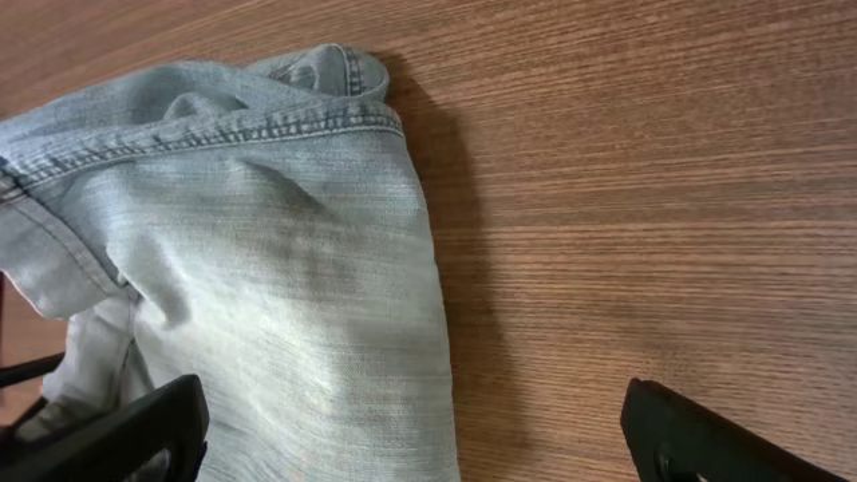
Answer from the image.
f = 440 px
The straight-line distance between the gripper tips and the denim at x=216, y=233 is 121 millimeters.
